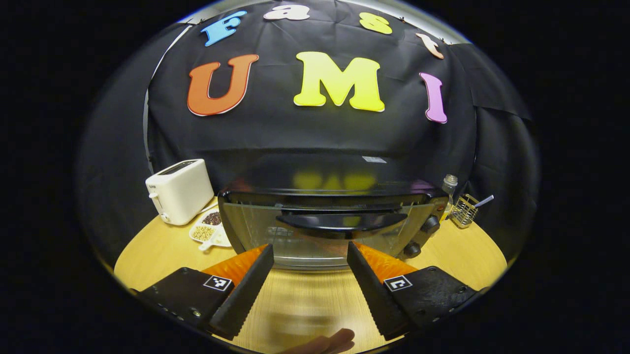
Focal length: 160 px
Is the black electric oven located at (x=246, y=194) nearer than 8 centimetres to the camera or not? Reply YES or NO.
NO
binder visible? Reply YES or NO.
NO
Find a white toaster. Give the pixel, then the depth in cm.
(x=179, y=190), 31.8 centimetres
